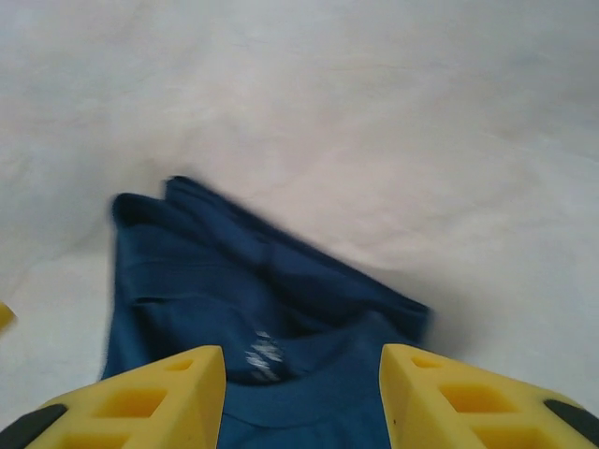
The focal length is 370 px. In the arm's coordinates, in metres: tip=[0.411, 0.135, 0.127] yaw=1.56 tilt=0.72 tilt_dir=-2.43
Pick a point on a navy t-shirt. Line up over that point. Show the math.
Navy t-shirt: at (207, 273)
Spot straight below the gripper: (405, 305)
Error right in the picture ≈ -0.117 m
Error up in the picture ≈ 0.014 m
Picture right, in the arm's axes = (cos(yaw), sin(yaw)) = (cos(1.56), sin(1.56)) = (0.011, 1.000)
Picture up, in the arm's axes = (-sin(yaw), cos(yaw)) = (-1.000, 0.011)
Move = error right × picture right + error up × picture up = -0.117 × (0.011, 1.000) + 0.014 × (-1.000, 0.011) = (-0.015, -0.117) m
Target = tip + move = (0.411, 0.135) + (-0.015, -0.117) = (0.396, 0.018) m
Distance to move = √((-0.015)² + (-0.117)²) = 0.118 m
Lined up already (within 0.02 m)? 0.118 ≥ 0.02, so no
